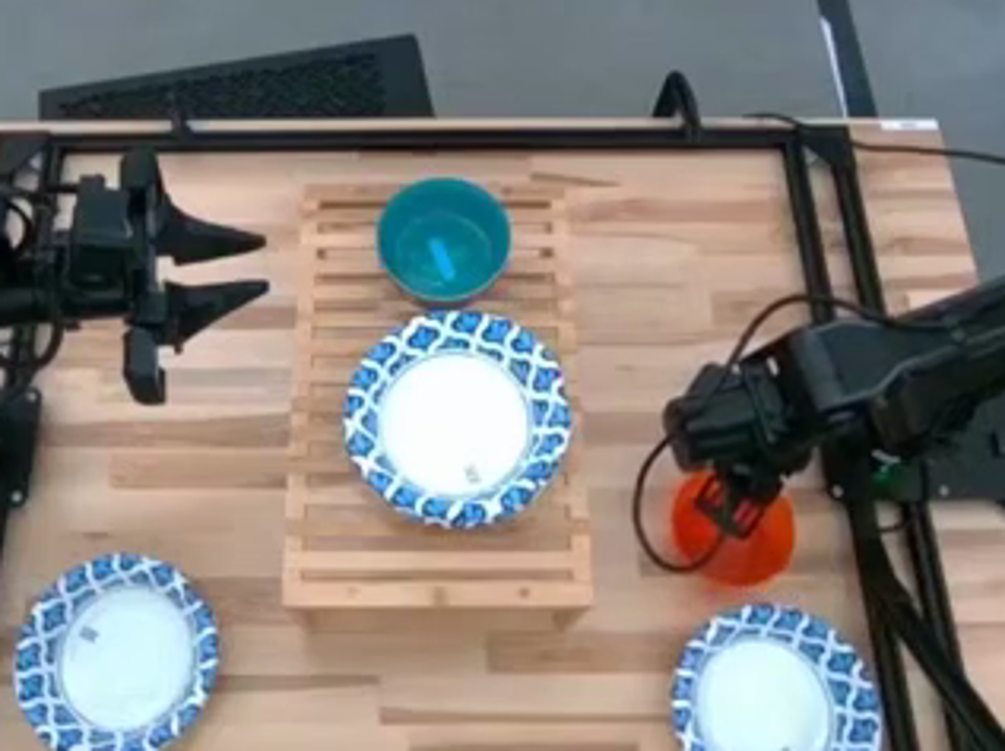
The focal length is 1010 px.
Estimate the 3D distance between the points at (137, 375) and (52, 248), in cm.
11.8
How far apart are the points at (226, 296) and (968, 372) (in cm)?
61.9
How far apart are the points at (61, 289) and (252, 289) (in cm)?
12.7
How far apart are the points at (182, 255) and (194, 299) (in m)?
0.065
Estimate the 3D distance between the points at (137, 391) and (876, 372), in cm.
51.4
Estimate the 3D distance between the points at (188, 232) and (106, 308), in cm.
7.8
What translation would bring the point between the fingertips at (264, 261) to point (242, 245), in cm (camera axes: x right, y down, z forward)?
-1.7, -1.2, 0.8
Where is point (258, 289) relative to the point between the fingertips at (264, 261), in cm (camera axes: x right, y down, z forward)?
-0.3, 2.0, -1.1
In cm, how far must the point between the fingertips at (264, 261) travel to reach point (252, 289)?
2.6
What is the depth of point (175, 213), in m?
0.716
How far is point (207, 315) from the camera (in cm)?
71.1
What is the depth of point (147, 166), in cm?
72.5
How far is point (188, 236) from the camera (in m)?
0.720
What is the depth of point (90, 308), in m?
0.692
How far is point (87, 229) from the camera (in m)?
0.635
